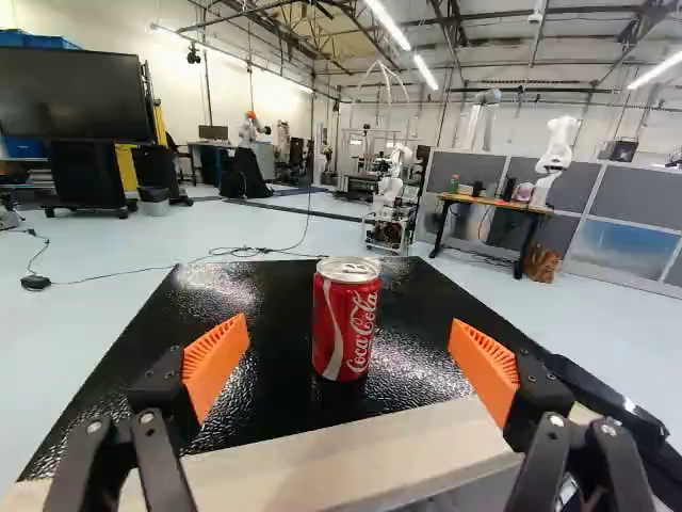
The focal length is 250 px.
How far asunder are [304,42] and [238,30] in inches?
70.19

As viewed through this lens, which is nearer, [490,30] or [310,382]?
[310,382]

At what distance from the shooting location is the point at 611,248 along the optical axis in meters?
2.621

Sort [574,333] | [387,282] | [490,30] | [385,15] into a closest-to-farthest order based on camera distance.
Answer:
1. [387,282]
2. [574,333]
3. [385,15]
4. [490,30]

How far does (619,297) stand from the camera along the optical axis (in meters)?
2.430

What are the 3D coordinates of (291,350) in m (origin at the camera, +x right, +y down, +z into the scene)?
(-0.067, 0.091, 0.284)

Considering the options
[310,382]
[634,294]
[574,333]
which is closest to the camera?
[310,382]

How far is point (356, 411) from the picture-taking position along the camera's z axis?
220 millimetres

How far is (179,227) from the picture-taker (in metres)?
3.171

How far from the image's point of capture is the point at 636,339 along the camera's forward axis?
5.804 ft

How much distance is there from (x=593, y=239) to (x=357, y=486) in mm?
3640

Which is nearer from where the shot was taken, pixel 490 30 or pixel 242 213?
pixel 242 213

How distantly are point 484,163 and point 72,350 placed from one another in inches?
147.41

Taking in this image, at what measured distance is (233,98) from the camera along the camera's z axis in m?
6.498

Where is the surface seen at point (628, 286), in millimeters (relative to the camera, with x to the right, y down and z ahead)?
(2996, 184, 2678)

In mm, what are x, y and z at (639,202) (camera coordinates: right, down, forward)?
(2827, -660, 2400)

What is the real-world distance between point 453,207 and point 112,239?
12.687 ft

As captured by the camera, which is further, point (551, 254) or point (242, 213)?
point (242, 213)

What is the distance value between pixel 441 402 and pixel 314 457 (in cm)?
11.5

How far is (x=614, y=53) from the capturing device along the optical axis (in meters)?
5.338

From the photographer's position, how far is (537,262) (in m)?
2.630

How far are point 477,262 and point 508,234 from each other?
1.673 feet

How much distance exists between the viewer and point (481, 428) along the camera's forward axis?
20.3 centimetres
